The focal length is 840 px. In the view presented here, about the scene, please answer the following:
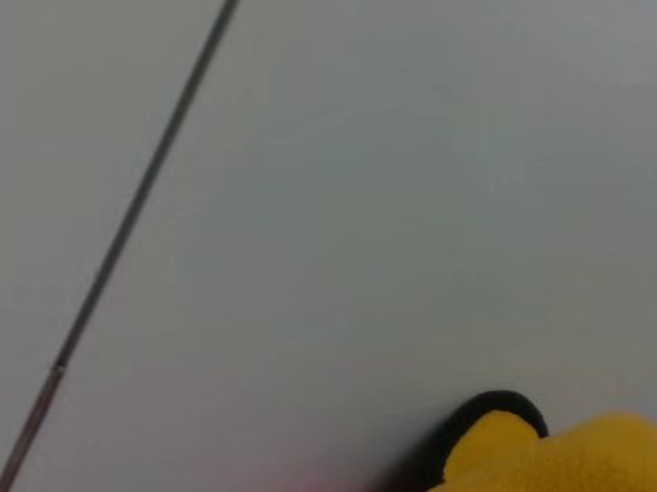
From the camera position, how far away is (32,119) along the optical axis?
0.25 metres

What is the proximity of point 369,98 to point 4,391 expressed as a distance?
15.4 centimetres

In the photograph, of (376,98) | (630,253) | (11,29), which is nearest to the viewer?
(11,29)

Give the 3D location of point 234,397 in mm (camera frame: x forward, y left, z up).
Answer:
(303, 34, -54)

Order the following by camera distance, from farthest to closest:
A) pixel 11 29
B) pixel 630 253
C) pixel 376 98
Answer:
pixel 630 253 → pixel 376 98 → pixel 11 29

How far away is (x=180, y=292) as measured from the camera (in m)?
0.29

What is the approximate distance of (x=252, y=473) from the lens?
1.027 ft

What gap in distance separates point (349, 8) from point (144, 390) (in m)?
0.15

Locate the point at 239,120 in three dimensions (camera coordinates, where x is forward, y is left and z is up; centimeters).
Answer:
(28.1, 2.9, 4.1)

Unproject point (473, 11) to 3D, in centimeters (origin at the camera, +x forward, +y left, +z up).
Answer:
(30.8, -5.3, 8.5)

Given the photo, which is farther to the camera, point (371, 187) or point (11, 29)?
point (371, 187)

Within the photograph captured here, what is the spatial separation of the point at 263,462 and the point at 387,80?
0.484 ft

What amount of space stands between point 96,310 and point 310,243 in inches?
3.02

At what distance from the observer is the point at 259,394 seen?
1.007 feet

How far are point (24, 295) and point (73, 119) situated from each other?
0.184 feet

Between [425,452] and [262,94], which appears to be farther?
[425,452]

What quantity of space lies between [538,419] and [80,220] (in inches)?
8.38

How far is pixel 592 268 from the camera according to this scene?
1.198 ft

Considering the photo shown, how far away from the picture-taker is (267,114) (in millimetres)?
285

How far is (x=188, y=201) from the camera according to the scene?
28.0 centimetres

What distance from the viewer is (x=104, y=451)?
28.6 cm

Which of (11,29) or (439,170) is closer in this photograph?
(11,29)

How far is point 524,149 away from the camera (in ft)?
1.09
